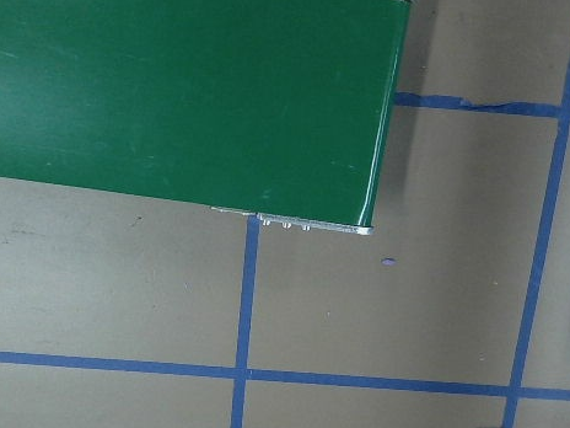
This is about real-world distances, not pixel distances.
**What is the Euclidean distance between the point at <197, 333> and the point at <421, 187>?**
Roughly 0.222 m.

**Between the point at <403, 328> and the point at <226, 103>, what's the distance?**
Roughly 0.246 m.

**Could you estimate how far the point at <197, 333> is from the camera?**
Roughly 0.477 m.

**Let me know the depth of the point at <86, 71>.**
Roughly 0.369 m.

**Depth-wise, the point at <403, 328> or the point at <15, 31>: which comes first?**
The point at <15, 31>.

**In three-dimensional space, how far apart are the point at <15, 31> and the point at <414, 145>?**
Roughly 0.300 m.

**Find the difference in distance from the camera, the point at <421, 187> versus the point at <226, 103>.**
Roughly 0.089 m.

